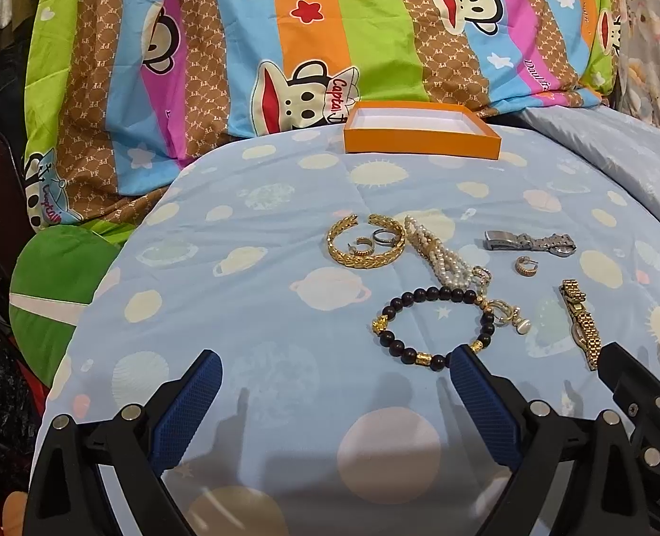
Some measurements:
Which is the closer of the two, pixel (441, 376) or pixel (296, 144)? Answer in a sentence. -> For pixel (441, 376) versus pixel (296, 144), closer to the camera is pixel (441, 376).
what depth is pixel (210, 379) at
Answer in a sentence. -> The distance from the camera to pixel (210, 379) is 0.102 m.
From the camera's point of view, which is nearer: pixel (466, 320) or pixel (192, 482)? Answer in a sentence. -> Depth-wise, of pixel (466, 320) and pixel (192, 482), the nearer is pixel (192, 482).
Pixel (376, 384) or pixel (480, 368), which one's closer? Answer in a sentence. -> Comparing pixel (480, 368) with pixel (376, 384), the nearer to the camera is pixel (480, 368).
